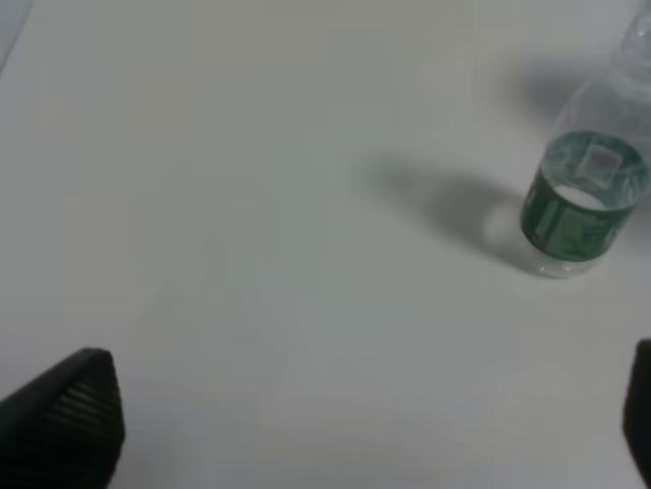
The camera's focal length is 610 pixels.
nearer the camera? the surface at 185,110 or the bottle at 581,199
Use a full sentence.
Between the bottle at 581,199 and the surface at 185,110, the nearer to the camera turns out to be the bottle at 581,199.
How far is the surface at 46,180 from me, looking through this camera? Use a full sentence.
The surface at 46,180 appears at a camera distance of 440 mm.
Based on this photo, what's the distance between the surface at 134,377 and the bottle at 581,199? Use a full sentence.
Going straight from the surface at 134,377 to the bottle at 581,199 covers 260 mm.
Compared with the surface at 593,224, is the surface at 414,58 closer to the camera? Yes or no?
no
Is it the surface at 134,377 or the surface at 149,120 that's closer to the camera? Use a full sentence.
Of the surface at 149,120 and the surface at 134,377, the one nearer the lens is the surface at 134,377.
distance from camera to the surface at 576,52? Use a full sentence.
The camera sees the surface at 576,52 at a depth of 531 mm.
